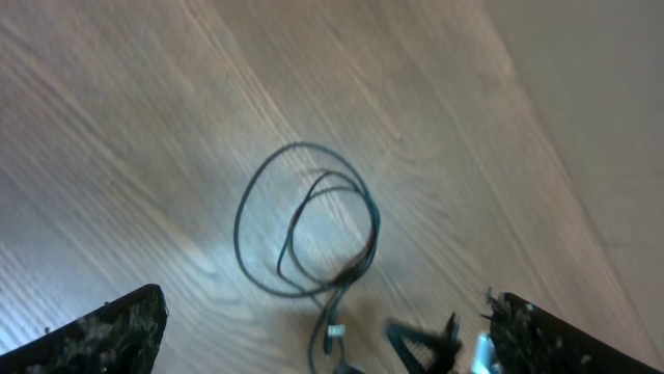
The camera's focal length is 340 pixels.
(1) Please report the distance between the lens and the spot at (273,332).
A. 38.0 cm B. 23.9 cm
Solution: A
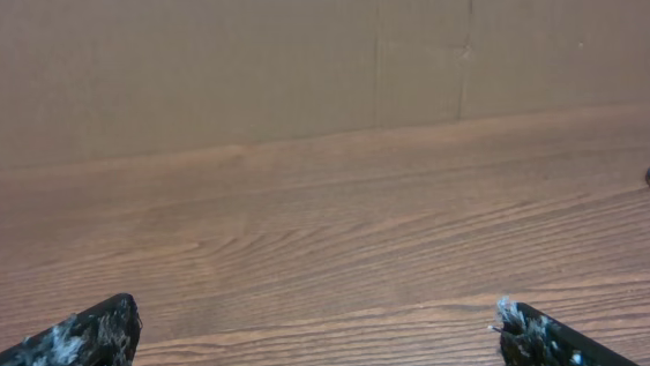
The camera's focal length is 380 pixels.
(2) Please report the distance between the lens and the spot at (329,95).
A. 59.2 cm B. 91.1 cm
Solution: A
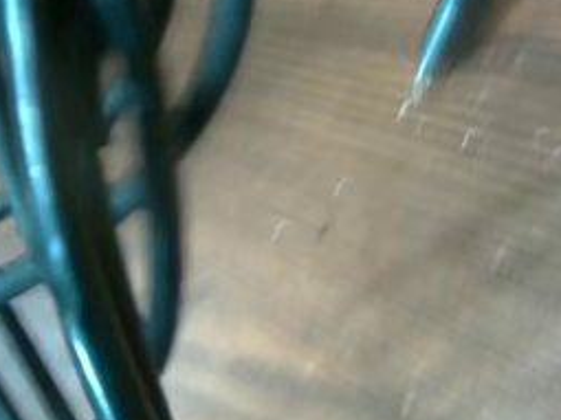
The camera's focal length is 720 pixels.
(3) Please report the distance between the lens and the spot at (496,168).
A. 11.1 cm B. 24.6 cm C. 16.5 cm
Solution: C
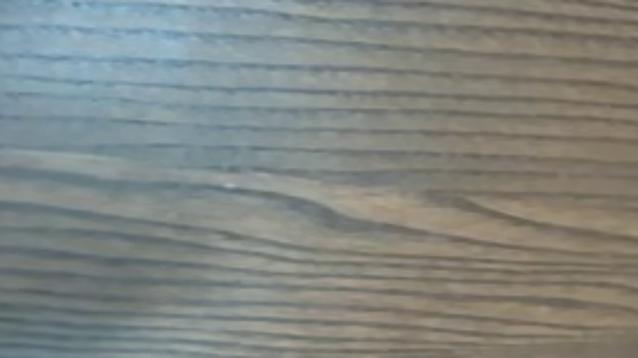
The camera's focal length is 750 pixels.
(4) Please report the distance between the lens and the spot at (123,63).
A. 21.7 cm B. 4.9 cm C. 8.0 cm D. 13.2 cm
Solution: A
